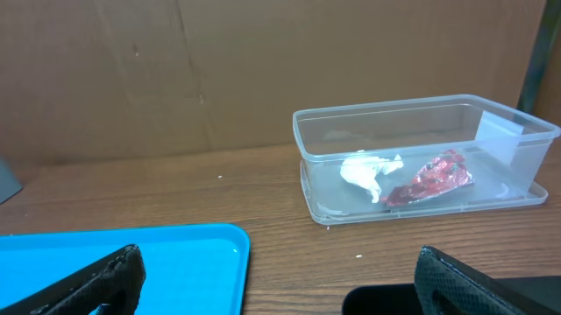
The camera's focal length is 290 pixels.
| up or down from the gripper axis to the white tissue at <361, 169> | down |
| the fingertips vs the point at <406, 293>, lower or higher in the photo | higher |
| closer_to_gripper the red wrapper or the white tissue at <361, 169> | the white tissue |
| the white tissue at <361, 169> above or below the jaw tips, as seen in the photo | above |
